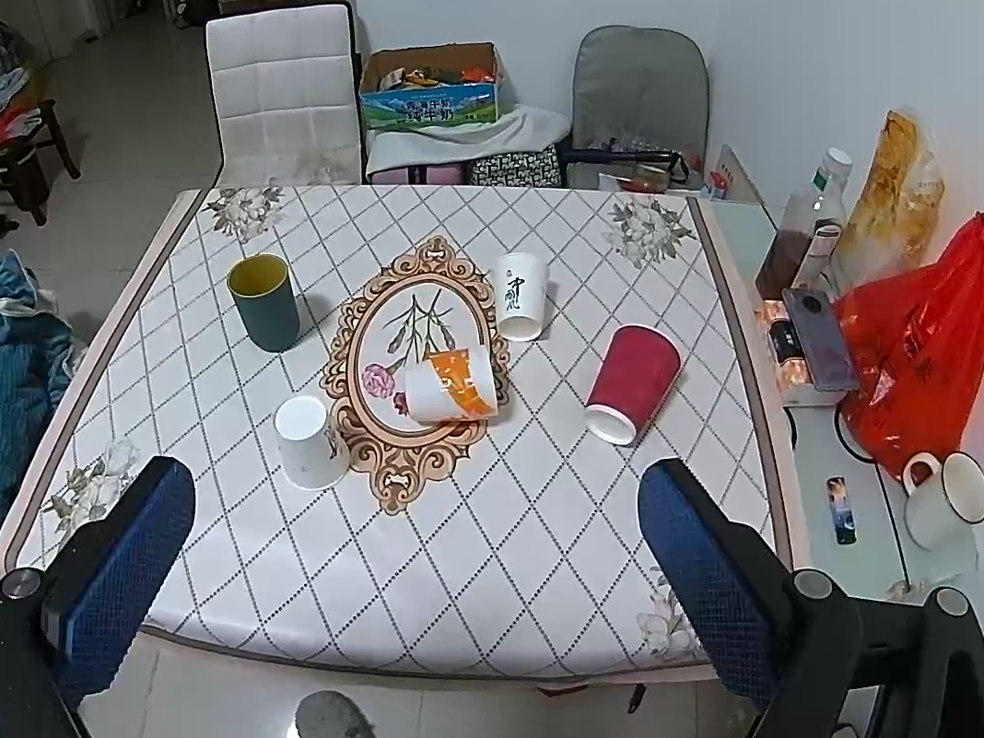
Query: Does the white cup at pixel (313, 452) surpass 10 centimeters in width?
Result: No.
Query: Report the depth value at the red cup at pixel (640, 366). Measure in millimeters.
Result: 586
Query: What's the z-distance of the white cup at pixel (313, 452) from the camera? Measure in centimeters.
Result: 53.2
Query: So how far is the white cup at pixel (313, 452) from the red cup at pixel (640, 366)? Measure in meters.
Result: 0.358
